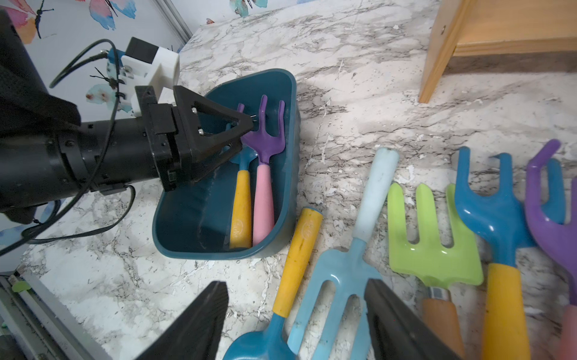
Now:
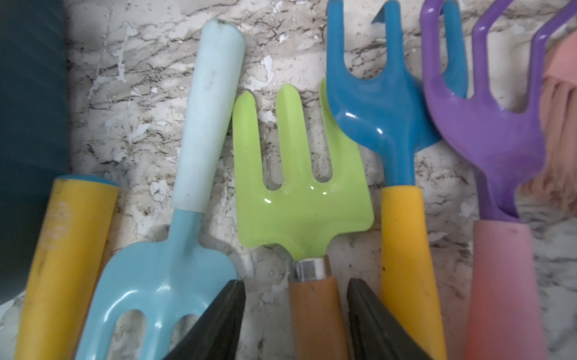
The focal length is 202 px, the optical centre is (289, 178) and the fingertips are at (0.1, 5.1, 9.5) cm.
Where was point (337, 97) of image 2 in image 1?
[462, 202]
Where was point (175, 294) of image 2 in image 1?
[351, 282]
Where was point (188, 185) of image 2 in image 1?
[364, 228]
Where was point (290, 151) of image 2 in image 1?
[424, 225]
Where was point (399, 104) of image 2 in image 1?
[506, 216]
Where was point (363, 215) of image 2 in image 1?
[475, 275]
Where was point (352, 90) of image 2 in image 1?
[473, 200]
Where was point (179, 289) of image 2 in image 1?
[352, 280]
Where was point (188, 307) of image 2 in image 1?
[356, 290]
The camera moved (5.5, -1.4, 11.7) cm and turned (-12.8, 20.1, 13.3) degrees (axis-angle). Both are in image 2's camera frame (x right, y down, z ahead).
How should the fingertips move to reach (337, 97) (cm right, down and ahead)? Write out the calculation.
In image 1: (462, 202)
Lens distortion: small, but non-square pixels can throw off triangulation
Depth ≈ 10.1 cm
Right of the camera ≈ 2.4 cm
Down from the camera ≈ -3.8 cm
Offset = (right, down, depth) - fingertips = (2.4, -3.8, 10.1) - (0.1, 5.1, 9.5) = (2.3, -8.9, 0.6) cm
Between the fingers? no
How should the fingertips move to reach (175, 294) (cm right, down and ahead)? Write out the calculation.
In image 1: (351, 282)
Lens distortion: small
With the camera's turn undone = (351, 282) rotated by (12.8, -20.1, -13.3) degrees = (291, 219)
Disparity in x = 291 - 175 = 116 px
Pixels from centre = 291 - 289 = 2 px
Depth = (focal length * move right - pixels from centre * move ahead) / disparity = (202 * 5.5 - 2 * 11.7) / 116 = (1111 - 23.4) / 116 = 1087.6 / 116 = 9.4 cm
Right of the camera ≈ -5.3 cm
Down from the camera ≈ 5.0 cm
Offset = (right, down, depth) - fingertips = (-5.3, 5.0, 9.4) - (0.1, 5.1, 9.5) = (-5.4, -0.1, -0.1) cm
Between the fingers? no
